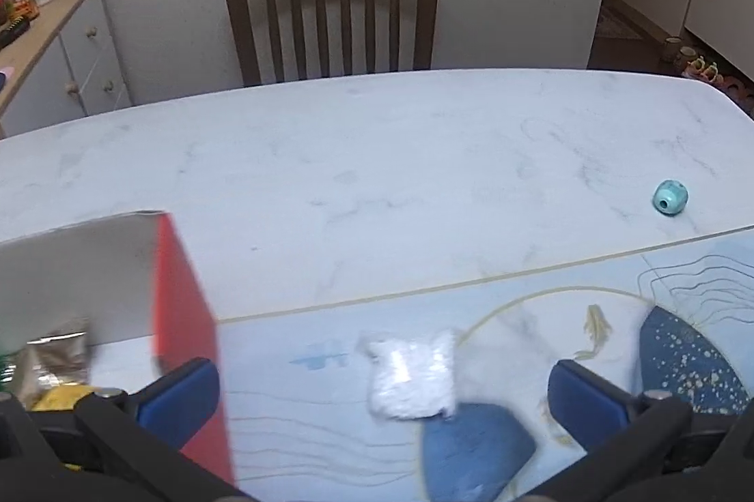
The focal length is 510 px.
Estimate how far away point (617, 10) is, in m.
2.59
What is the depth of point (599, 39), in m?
2.33
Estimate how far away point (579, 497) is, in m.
0.06
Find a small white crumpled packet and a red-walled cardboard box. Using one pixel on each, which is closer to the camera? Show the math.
Small white crumpled packet: pixel (413, 384), depth ≈ 28.9 cm
Red-walled cardboard box: pixel (190, 319), depth ≈ 25.9 cm
Depths: 25.9 < 28.9
Answer: red-walled cardboard box
